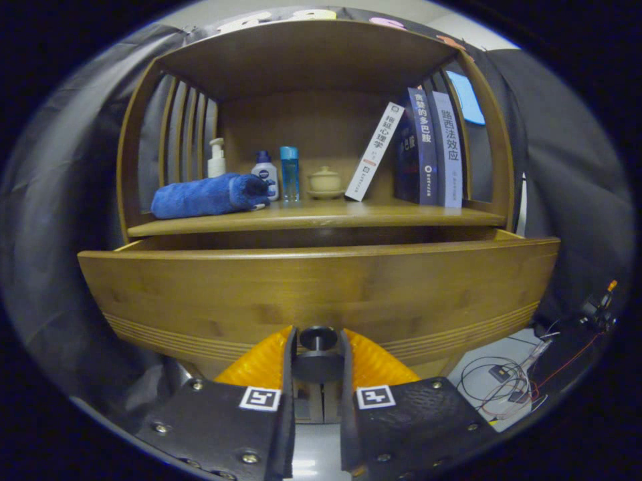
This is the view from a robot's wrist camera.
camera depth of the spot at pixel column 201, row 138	16.0 inches
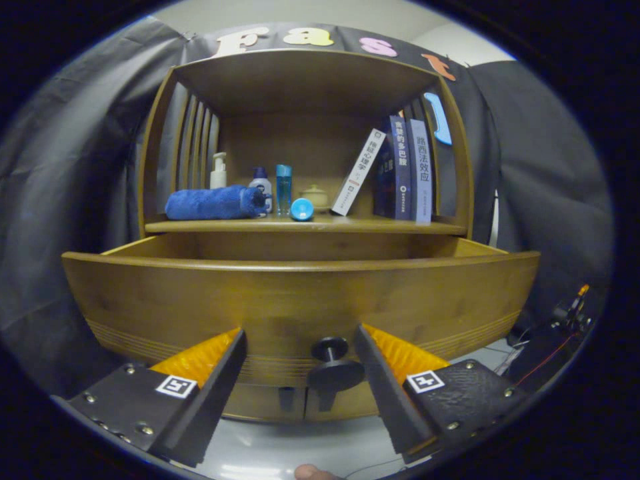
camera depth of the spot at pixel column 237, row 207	13.0 inches
